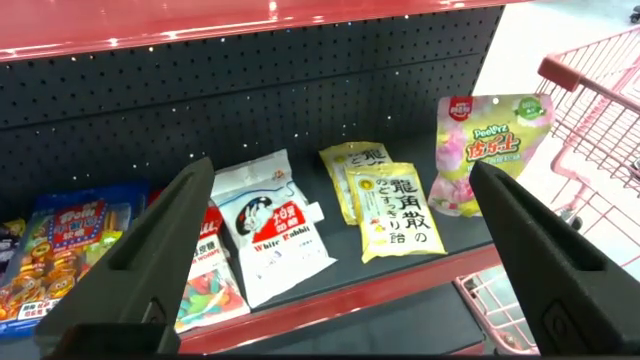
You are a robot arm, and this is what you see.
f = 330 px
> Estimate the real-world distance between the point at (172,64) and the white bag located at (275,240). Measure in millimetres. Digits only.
296
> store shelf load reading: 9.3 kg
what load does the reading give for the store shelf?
9.3 kg
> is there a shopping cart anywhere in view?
yes, there's a pink wire cart on the right side.
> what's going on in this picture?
a gripper is reaching toward a store shelf with a red edge and a black pegboard back, where several bags of candy are laid out next to a shopping cart.
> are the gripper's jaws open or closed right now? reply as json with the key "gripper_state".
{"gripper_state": "open"}
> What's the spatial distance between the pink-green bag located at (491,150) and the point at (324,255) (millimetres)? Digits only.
296
